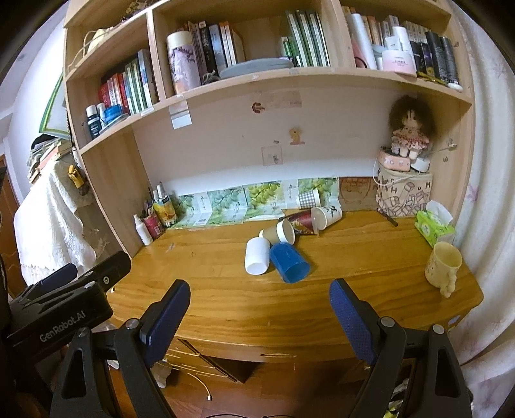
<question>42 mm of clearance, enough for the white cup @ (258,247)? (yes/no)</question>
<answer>no</answer>
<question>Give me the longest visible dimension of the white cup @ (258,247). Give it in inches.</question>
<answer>about 4.1 in</answer>
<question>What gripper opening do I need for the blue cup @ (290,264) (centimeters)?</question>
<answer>about 6.5 cm</answer>
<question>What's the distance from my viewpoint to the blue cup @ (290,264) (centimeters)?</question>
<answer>about 44.1 cm</answer>
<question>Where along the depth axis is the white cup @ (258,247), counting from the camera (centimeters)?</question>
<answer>about 51.4 cm</answer>
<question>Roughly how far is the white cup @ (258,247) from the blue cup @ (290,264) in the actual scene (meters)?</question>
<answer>about 0.108 m</answer>
